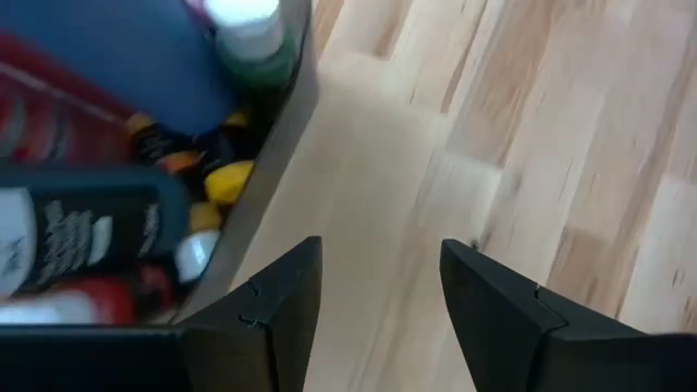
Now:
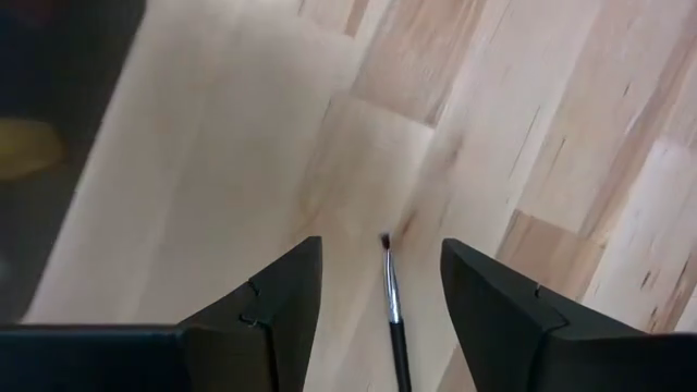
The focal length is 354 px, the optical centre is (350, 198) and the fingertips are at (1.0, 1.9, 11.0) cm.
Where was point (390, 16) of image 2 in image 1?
[471, 96]
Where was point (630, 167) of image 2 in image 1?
[646, 194]
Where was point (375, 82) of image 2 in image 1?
[461, 141]
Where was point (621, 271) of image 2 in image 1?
[653, 270]
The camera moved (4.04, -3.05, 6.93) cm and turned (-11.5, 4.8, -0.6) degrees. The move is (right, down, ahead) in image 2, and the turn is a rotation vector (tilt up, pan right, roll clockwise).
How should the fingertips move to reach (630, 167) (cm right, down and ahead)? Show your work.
Same point in image 1: (646, 194)
Lens distortion: small
Without the rotation = (646, 194) rotated by (11.5, -4.8, 0.6) degrees = (605, 127)
Disparity in y = 127 - 167 = -40 px
Pixels from centre = 127 - 198 = -71 px
Depth = (focal length × move down - pixels from centre × move ahead) / disparity = (354 × (-3.05) - (-71) × 6.93) / (-40) = (-1079.7 - (-492.03)) / (-40) = -587.67 / (-40) = 14.7 cm
Right of the camera ≈ 11.8 cm
Down from the camera ≈ -1.3 cm
Offset = (right, down, depth) - fingertips = (11.8, -1.3, 14.7) - (1.0, 1.9, 11.0) = (10.8, -3.2, 3.7) cm
Between the fingers? no
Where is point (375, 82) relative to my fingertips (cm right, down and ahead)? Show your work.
Same point in image 1: (461, 141)
Lens distortion: small
Without the rotation = (461, 141) rotated by (11.5, -4.8, 0.6) degrees = (435, 68)
Disparity in x = 435 - 375 = 60 px
Pixels from centre = 435 - 350 = 85 px
Depth = (focal length × move right - pixels from centre × move ahead) / disparity = (354 × 4.04 - 85 × 6.93) / 60 = (1430.16 - 589.05) / 60 = 841.11 / 60 = 14.0 cm
Right of the camera = (x - centre x) × depth / focal length = (375 - 350) × 14.0 / 354 = 1.0 cm
Down from the camera = (y - centre y) × depth / focal length = (82 - 198) × 14.0 / 354 = -4.6 cm
Offset = (right, down, depth) - fingertips = (1.0, -4.6, 14.0) - (1.0, 1.9, 11.0) = (0.0, -6.5, 3.0) cm
Between the fingers? no
